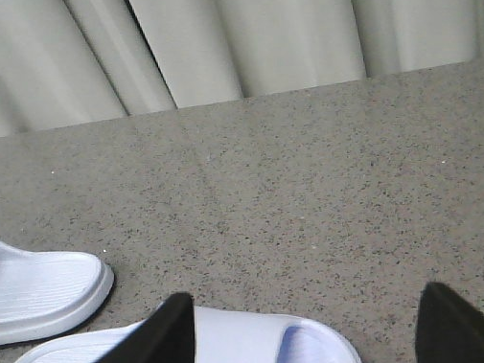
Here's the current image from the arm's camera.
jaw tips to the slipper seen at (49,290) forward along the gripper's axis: 22.9 cm
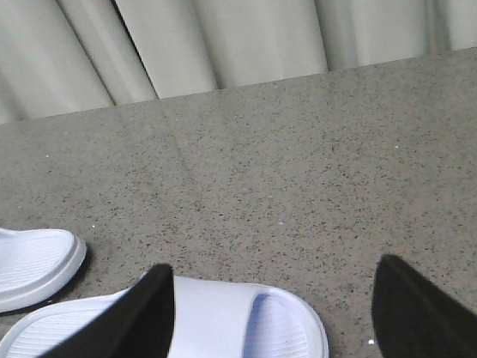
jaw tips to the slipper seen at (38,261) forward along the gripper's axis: 23.1 cm
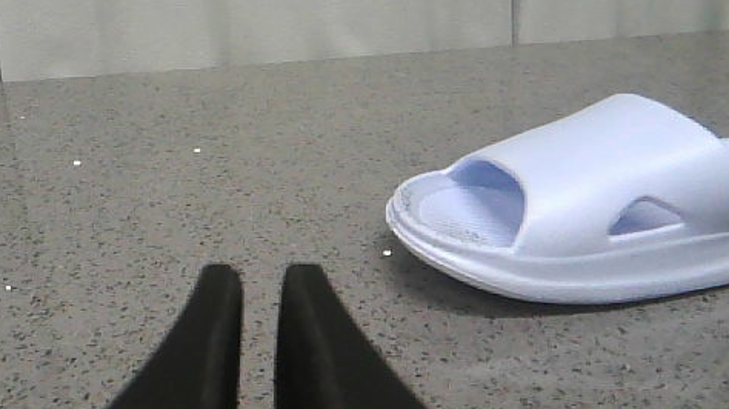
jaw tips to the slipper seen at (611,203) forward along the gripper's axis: 15.9 cm
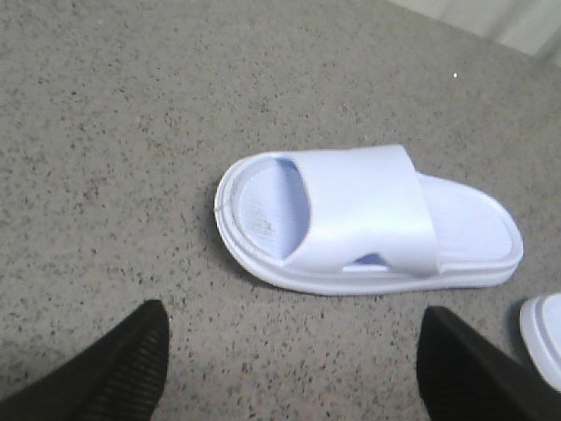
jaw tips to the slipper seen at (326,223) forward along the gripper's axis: 14.3 cm
